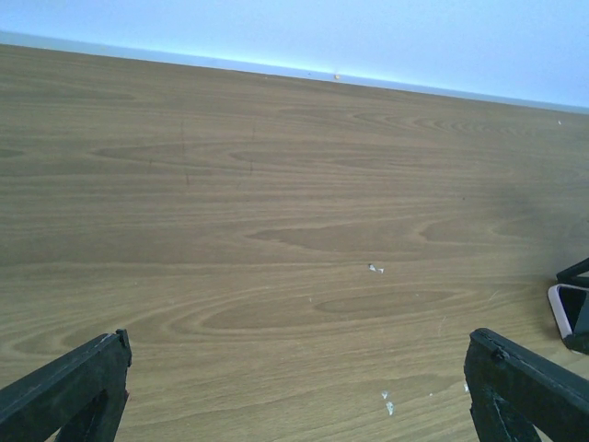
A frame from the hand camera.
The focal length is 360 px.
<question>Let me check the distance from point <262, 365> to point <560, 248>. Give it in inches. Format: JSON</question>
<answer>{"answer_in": 16.4}</answer>
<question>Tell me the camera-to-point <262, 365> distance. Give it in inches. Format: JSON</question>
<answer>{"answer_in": 11.1}</answer>
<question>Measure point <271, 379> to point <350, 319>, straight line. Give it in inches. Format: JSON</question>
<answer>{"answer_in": 3.5}</answer>
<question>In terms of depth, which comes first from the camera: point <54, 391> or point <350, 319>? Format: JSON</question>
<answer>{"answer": "point <54, 391>"}</answer>
